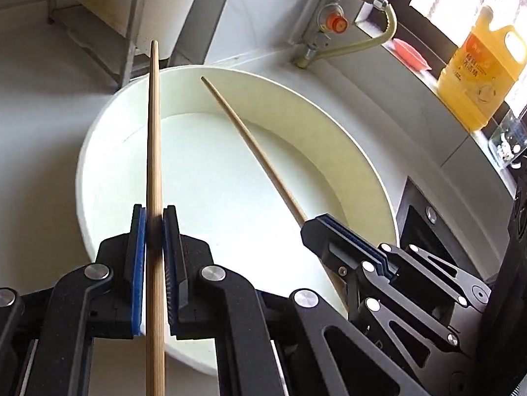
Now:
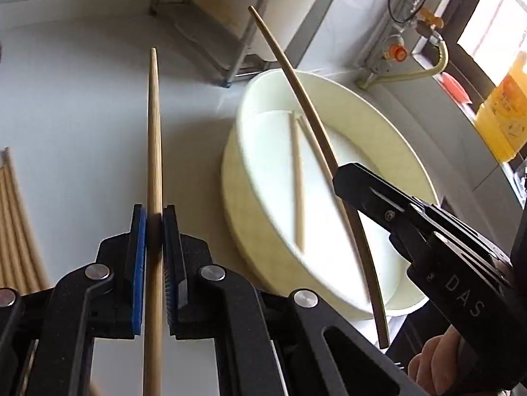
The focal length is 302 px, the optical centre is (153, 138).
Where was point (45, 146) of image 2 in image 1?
out of view
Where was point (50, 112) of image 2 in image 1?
out of view
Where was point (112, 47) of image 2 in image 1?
[0, 69]
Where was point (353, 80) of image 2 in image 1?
[288, 59]
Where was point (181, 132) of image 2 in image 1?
[60, 158]
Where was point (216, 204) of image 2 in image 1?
hidden
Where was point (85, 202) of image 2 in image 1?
out of view
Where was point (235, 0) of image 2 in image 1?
out of view
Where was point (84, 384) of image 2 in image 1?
on the gripper
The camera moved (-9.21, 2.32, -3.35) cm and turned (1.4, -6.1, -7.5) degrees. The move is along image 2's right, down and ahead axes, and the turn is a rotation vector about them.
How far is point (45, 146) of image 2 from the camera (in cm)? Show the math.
In image 1: out of view, so can't triangulate
Estimated depth ≈ 27.3 cm
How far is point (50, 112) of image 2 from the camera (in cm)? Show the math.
In image 1: out of view, so can't triangulate
Estimated depth ≈ 30.2 cm
